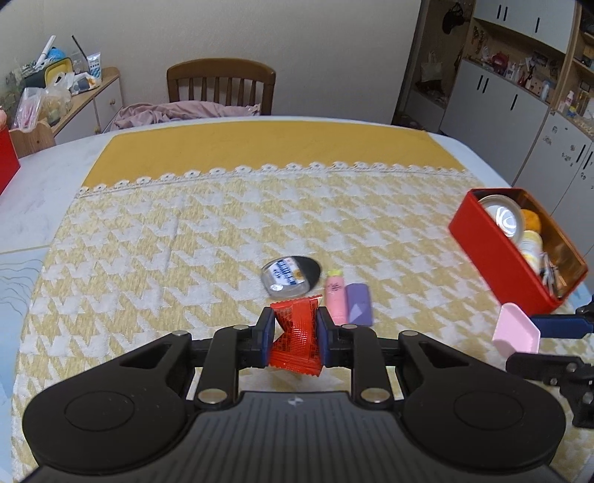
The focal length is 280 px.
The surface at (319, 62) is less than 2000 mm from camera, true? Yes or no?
Yes

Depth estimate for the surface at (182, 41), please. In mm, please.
About 781 mm.

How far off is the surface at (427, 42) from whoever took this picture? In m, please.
2.102 m from the camera.

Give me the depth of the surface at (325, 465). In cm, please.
Around 4.0 cm.

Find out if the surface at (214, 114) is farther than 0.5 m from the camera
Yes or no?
Yes

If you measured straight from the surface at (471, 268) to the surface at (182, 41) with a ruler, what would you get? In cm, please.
Just about 114.8 cm.

